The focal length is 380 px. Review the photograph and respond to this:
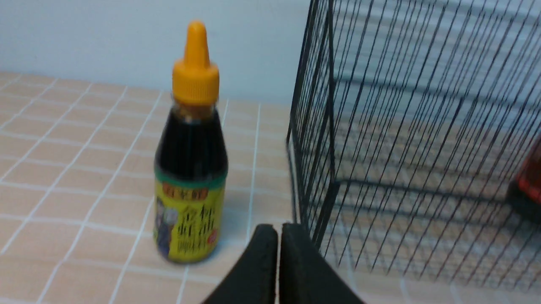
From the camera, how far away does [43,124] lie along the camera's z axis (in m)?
0.453

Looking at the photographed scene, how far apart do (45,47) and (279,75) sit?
330 millimetres

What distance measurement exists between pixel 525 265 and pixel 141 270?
0.371 m

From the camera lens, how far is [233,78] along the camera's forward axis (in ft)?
1.891

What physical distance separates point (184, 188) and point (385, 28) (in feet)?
1.327

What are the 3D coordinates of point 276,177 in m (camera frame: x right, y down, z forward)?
(0.004, 0.025, 0.441)

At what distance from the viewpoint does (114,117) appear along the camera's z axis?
49.2 cm

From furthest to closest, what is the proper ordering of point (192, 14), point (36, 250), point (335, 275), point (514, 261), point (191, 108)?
point (192, 14) → point (514, 261) → point (36, 250) → point (191, 108) → point (335, 275)

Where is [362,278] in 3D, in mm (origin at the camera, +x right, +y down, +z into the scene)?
(80, 108, 338)

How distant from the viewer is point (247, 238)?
354 mm

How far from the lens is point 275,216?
386 millimetres

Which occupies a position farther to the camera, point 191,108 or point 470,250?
point 470,250

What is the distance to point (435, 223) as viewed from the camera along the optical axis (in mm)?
420

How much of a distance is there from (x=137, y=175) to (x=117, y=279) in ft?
0.439

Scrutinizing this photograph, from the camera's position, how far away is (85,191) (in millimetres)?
371

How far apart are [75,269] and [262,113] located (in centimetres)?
34.0

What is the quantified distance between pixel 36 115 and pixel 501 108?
2.281ft

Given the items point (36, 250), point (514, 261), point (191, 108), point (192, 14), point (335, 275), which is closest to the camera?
point (335, 275)

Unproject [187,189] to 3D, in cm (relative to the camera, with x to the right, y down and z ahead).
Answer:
(-6.1, 2.4, 27.7)

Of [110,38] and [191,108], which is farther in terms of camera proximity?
[110,38]

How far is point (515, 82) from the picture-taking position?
2.012 feet

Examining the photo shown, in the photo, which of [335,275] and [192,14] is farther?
[192,14]

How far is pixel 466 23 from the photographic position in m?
0.541
